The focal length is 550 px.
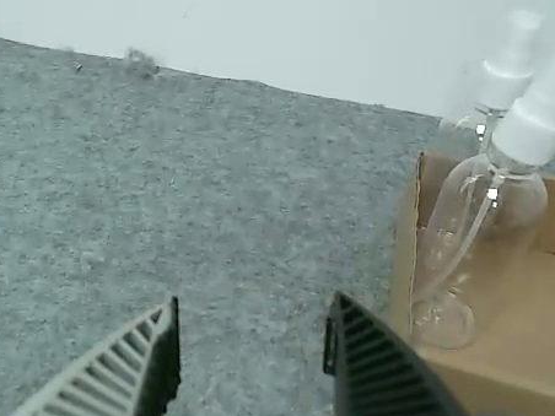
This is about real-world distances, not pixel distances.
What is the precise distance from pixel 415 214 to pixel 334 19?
0.714 ft

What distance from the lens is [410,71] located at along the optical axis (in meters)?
0.47

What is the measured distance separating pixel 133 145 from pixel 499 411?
292 mm

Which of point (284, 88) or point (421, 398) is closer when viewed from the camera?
point (421, 398)

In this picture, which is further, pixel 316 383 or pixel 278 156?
pixel 278 156

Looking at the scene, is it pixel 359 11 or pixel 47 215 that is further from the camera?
pixel 359 11

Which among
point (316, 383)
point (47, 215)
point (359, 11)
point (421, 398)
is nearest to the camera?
point (421, 398)

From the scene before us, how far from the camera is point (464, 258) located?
265 millimetres

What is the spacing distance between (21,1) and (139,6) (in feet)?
0.37

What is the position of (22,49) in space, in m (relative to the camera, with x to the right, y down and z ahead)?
(-0.233, -0.145, 0.498)

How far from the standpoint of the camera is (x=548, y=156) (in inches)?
8.82

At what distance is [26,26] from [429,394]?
521mm

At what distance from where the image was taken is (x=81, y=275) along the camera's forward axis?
11.63 inches

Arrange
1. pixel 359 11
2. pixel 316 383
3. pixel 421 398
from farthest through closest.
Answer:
pixel 359 11, pixel 316 383, pixel 421 398

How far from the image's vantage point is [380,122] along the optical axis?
1.531 feet

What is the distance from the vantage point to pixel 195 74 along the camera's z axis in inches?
19.59

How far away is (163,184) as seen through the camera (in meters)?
0.37

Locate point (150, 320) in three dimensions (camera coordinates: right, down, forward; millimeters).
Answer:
(-27, 24, 114)

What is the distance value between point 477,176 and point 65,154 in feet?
0.90

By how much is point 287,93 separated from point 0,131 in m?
0.23

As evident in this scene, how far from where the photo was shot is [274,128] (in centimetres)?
44.3

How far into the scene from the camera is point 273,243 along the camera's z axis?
0.34 meters

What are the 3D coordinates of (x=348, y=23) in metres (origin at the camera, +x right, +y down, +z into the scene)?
(0.056, -0.147, 0.451)
